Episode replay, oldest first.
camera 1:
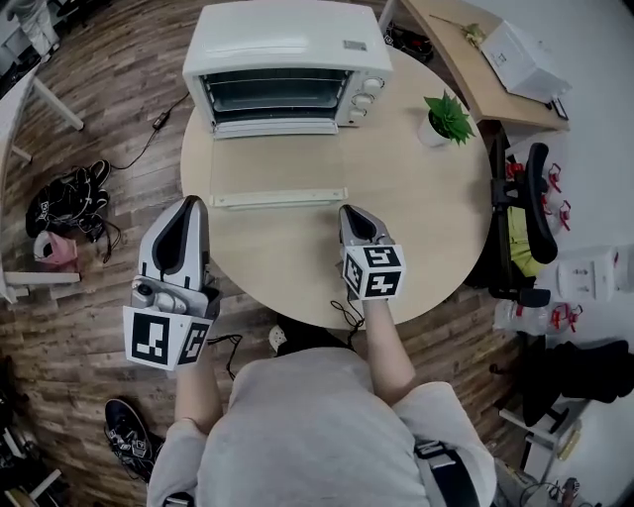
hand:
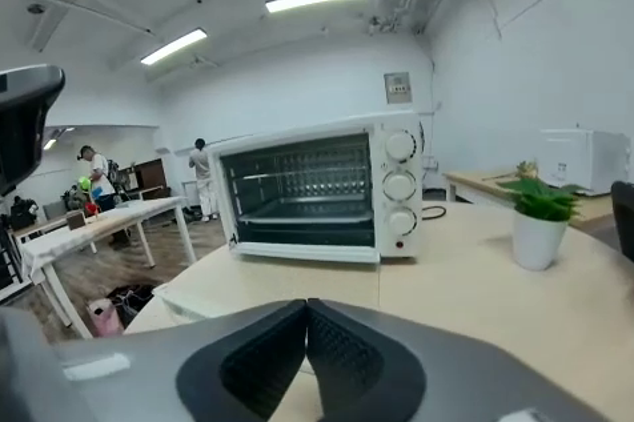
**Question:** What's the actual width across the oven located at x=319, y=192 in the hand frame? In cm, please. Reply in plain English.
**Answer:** 26.1 cm, roughly.

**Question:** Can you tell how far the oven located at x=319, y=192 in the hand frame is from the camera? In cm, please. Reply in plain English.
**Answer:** Roughly 63.1 cm from the viewpoint.

